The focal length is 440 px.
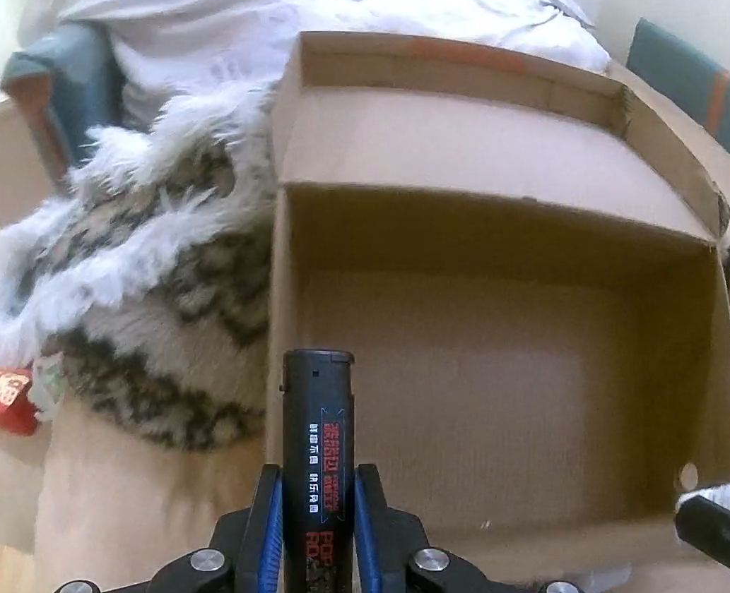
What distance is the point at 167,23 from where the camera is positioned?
1.288ft

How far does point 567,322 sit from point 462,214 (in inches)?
5.64

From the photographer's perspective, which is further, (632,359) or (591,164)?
(632,359)

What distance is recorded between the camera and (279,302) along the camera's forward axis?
18.8cm

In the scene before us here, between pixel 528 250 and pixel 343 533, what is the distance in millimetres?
213

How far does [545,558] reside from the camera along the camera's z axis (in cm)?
18.3

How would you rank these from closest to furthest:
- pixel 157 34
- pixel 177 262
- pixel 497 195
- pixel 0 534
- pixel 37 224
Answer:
pixel 497 195, pixel 177 262, pixel 37 224, pixel 157 34, pixel 0 534

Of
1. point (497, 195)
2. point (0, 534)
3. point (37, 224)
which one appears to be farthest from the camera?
point (0, 534)

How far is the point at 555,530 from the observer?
0.764 feet

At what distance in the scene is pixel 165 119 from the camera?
242 millimetres

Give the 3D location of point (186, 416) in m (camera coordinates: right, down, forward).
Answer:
(-0.119, 0.079, 0.265)

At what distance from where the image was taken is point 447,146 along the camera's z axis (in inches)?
9.71

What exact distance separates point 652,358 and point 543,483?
136 millimetres

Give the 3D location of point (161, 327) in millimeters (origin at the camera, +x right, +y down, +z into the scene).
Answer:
(-123, 16, 243)

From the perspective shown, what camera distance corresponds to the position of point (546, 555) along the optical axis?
0.189 meters

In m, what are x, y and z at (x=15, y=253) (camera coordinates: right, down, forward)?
(-0.279, -0.047, 0.270)

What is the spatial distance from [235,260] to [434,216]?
0.394 feet

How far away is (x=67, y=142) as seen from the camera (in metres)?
0.370

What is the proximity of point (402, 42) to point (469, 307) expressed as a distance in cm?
21.6

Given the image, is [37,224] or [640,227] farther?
[37,224]

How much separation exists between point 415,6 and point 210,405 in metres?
0.923

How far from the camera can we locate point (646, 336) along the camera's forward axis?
0.979 feet

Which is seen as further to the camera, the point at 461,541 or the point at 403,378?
the point at 403,378
